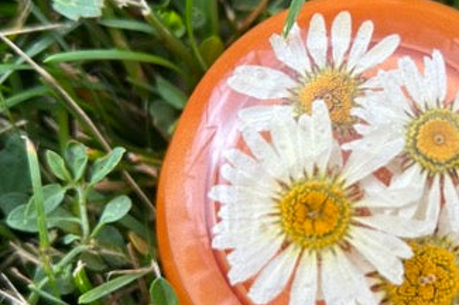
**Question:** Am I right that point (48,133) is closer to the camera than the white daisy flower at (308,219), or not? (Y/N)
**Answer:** N

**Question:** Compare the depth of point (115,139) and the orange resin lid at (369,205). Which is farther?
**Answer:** point (115,139)

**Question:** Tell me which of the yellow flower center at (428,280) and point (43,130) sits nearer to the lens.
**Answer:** yellow flower center at (428,280)

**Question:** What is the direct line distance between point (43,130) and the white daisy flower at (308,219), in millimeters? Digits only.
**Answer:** 74

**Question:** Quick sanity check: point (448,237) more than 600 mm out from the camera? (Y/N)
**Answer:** N

